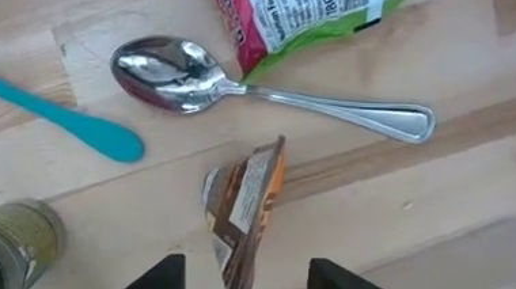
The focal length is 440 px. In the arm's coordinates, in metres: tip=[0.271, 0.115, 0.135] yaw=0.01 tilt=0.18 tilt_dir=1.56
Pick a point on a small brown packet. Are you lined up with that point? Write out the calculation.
Small brown packet: pixel (242, 185)
Where the gripper would land: (230, 200)
Offset right in the picture ~ 0.006 m
Offset up in the picture ~ 0.007 m
Picture right, in the arm's axes = (cos(yaw), sin(yaw)) = (cos(0.01), sin(0.01)) = (1.000, 0.010)
Picture up, in the arm's axes = (-sin(yaw), cos(yaw)) = (-0.010, 1.000)
Move = offset right * picture right + offset up * picture up = 0.006 * (1.000, 0.010) + 0.007 * (-0.010, 1.000) = (0.006, 0.007) m
Goal = tip + move = (0.271, 0.115) + (0.006, 0.007) = (0.277, 0.122) m
Length of the move = sqrt(0.006**2 + 0.007**2) = 0.009 m
Lined up (within 0.02 m)? 0.009 < 0.02, so yes
